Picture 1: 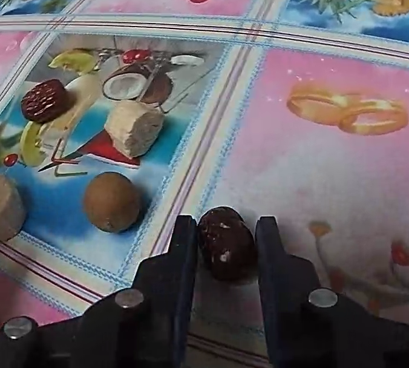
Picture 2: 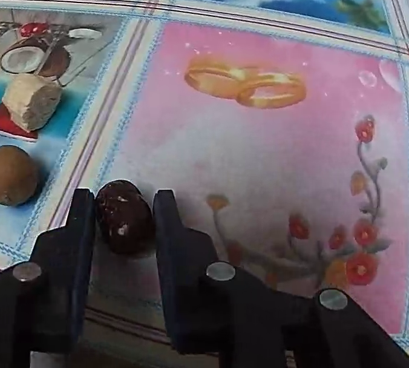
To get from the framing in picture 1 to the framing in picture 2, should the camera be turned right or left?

Right.

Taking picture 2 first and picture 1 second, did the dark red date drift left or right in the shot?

Right.

